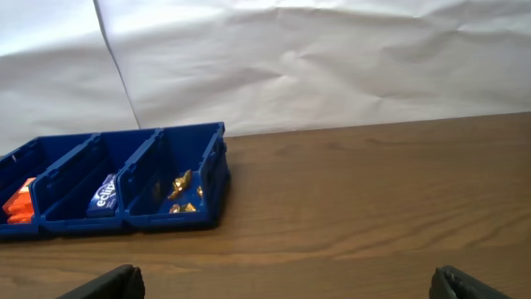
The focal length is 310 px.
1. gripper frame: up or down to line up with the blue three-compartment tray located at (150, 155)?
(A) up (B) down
B
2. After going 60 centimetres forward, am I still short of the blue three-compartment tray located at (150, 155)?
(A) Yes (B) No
B
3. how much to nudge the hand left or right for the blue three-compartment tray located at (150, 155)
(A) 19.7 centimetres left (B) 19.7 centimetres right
A
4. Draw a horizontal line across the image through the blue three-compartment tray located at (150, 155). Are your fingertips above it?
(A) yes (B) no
B
